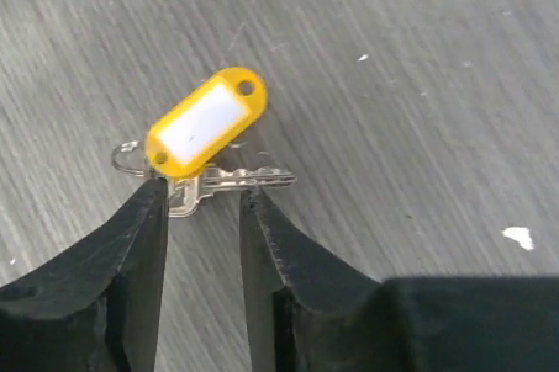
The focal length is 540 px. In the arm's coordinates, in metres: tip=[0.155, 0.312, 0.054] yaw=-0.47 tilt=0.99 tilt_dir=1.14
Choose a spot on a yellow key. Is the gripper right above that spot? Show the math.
Yellow key: at (209, 120)
Where the gripper would land: (209, 196)
Offset right in the image ≈ 0.000 m
Offset up in the image ≈ 0.027 m
Image right, in the arm's axes = (cos(yaw), sin(yaw)) = (cos(-0.47), sin(-0.47)) = (0.892, -0.453)
Image up, in the arm's axes = (-sin(yaw), cos(yaw)) = (0.453, 0.892)
Move = offset right · image right + offset up · image up = 0.000 · (0.892, -0.453) + 0.027 · (0.453, 0.892) = (0.012, 0.024) m
New position = tip + move = (0.155, 0.312) + (0.012, 0.024) = (0.167, 0.336) m
Length of the move = √(0.012² + 0.024²) = 0.027 m
Lined up (within 0.02 m)? 0.027 ≥ 0.02, so no
